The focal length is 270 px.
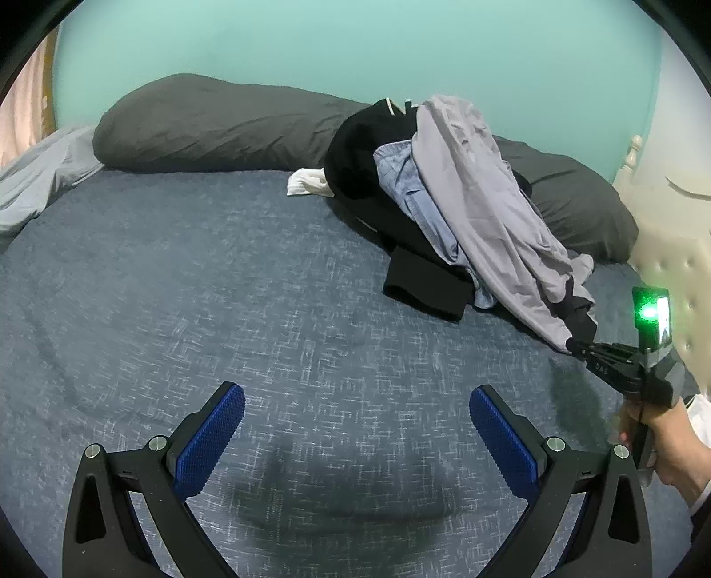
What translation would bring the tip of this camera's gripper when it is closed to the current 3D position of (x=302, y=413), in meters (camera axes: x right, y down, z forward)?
(-0.046, 0.057, 0.084)

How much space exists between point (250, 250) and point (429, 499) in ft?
1.161

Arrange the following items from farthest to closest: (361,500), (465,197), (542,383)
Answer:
(465,197) > (542,383) > (361,500)

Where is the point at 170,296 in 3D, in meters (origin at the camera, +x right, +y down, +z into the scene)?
(-0.217, -0.008, 0.265)

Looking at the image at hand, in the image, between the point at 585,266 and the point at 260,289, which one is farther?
the point at 585,266

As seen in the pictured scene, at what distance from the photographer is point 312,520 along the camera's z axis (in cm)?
15.1

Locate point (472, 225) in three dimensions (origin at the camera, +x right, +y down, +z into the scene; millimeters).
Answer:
(163, -111, 352)

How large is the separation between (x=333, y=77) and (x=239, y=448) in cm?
89.2

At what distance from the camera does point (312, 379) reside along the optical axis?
240 millimetres

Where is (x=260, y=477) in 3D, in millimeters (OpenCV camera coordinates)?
(-73, 131, 167)

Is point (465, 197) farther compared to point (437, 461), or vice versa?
point (465, 197)

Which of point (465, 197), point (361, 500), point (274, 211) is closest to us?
point (361, 500)

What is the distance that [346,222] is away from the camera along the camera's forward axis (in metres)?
0.450

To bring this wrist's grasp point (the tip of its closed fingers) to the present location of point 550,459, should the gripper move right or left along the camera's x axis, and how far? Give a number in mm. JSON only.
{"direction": "right", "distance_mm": 57}

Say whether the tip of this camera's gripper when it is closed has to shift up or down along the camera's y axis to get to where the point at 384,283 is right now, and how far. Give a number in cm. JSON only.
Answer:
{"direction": "up", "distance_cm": 6.1}

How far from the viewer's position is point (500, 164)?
42.8 centimetres

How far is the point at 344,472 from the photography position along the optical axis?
7.27 inches

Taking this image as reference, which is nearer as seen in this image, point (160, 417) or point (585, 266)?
point (160, 417)

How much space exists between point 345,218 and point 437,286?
0.211 metres

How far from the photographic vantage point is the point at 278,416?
8.16 inches

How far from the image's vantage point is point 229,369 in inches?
8.89

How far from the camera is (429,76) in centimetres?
58.7

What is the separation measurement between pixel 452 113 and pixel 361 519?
22.51 inches

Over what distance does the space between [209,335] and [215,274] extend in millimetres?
95

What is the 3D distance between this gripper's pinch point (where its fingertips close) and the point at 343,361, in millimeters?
133

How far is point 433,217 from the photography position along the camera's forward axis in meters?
0.354

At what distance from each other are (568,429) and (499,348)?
0.498 feet
